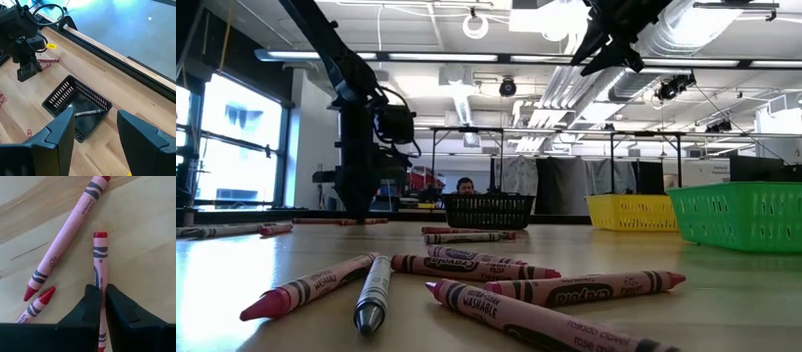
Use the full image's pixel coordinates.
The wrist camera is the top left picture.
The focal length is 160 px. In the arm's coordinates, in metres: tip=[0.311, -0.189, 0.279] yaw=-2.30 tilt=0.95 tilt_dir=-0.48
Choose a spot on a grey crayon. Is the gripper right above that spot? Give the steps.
Grey crayon: at (89, 113)
Where the gripper would land: (132, 163)
Offset right in the picture ≈ -0.092 m
Offset up in the picture ≈ 0.121 m
Picture right, in the arm's axes = (cos(yaw), sin(yaw)) = (cos(-2.30), sin(-2.30)) = (-0.666, -0.746)
Picture up, in the arm's axes = (-sin(yaw), cos(yaw)) = (0.746, -0.666)
Move = offset right × picture right + offset up × picture up = -0.092 × (-0.666, -0.746) + 0.121 × (0.746, -0.666) = (0.152, -0.012) m
Goal = tip + move = (0.311, -0.189) + (0.152, -0.012) = (0.463, -0.201) m
Length of the move = √(0.152² + (-0.012)²) = 0.152 m
Lined up (within 0.02 m)? 0.152 ≥ 0.02, so no
